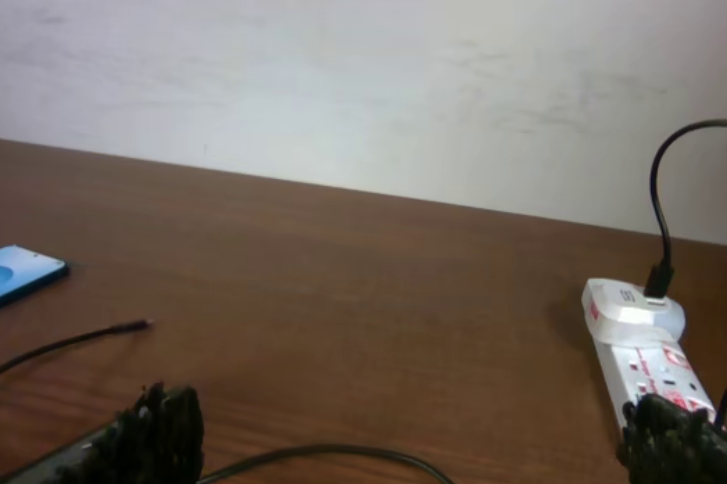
Input: how far r the fingers from the phone @ (x=18, y=271)
[A] 0.235 metres [B] 0.446 metres
Output: B
